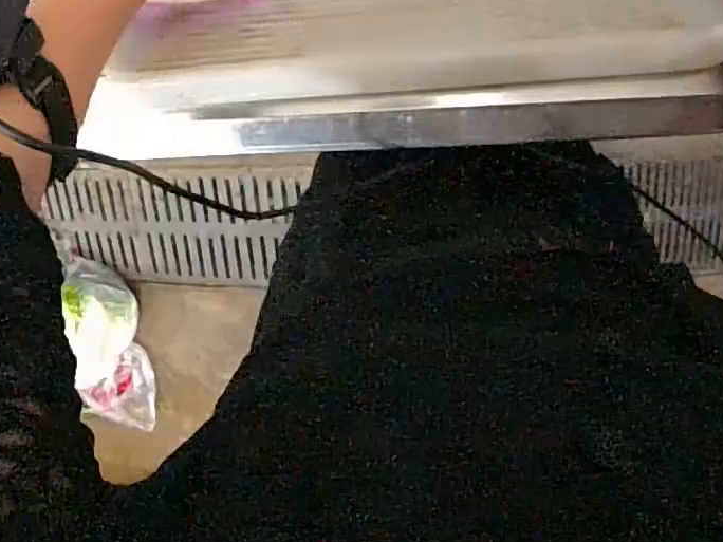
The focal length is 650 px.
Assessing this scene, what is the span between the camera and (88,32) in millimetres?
323

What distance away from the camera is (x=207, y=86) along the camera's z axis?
44.5 cm

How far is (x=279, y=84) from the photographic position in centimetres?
43.8

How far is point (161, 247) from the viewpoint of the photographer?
160.0 cm

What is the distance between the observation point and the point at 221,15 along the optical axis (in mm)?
501

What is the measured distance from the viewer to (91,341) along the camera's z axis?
1618 mm
